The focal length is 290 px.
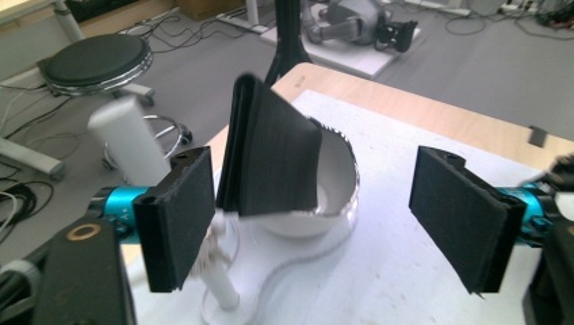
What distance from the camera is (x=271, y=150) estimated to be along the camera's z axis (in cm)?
22.1

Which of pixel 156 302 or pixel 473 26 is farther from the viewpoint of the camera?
pixel 473 26

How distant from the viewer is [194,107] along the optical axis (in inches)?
60.80

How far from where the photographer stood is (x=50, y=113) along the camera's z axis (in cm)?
156.5

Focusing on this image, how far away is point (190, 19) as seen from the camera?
89.98 inches

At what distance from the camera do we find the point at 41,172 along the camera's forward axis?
4.232 ft

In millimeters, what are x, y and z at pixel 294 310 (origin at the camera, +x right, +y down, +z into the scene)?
(7, 152, 301)

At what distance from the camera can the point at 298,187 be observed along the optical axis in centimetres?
28.9

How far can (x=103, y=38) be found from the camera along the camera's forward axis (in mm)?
993

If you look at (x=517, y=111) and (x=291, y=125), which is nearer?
(x=291, y=125)

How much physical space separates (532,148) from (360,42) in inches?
59.48

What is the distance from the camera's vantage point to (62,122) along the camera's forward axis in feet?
4.960

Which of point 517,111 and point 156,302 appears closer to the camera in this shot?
point 156,302

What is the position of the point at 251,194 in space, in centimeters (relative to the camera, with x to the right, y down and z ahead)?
(-2.4, 2.1, 19.6)

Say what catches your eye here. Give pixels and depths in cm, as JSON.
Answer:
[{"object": "black cloth", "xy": [270, 152], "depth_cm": 21.9}, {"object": "white bowl", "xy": [337, 176], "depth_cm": 35.8}]

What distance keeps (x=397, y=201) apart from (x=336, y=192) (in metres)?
0.086

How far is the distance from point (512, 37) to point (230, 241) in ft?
7.801

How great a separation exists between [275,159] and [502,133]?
1.469 feet
